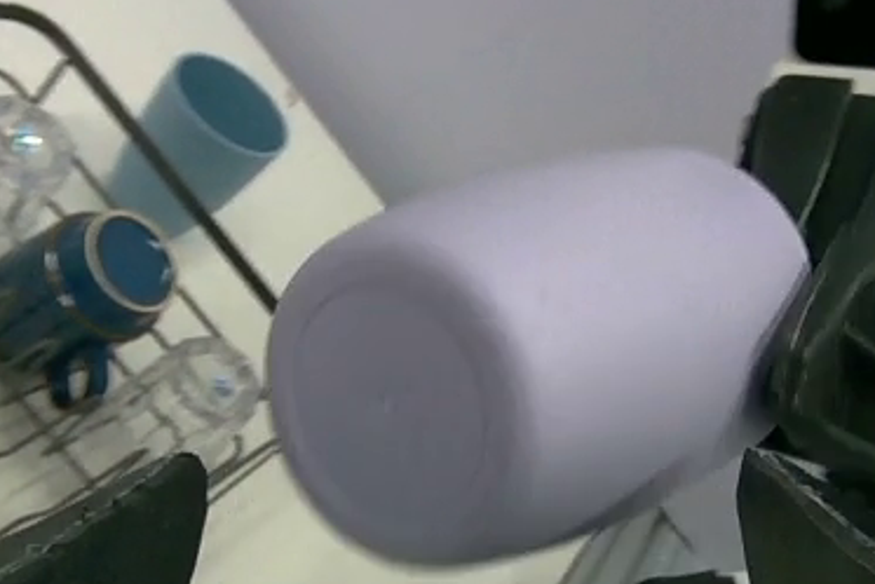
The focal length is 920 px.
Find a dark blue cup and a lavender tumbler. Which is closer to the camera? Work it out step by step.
Dark blue cup: at (78, 292), depth ≈ 40.3 cm
Lavender tumbler: at (521, 355), depth ≈ 13.6 cm
Compare the depths: 13.6 < 40.3
Closer: lavender tumbler
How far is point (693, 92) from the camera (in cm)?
73.7
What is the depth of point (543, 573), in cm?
69.5
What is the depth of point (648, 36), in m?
0.737
